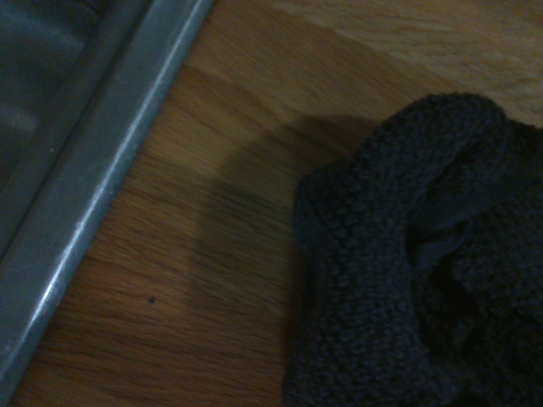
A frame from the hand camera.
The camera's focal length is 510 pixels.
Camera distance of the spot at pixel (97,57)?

approximately 24.2 cm

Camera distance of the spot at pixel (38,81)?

approximately 24.1 cm

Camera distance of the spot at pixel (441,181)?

approximately 19.0 cm

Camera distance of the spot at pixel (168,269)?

approximately 22.4 cm

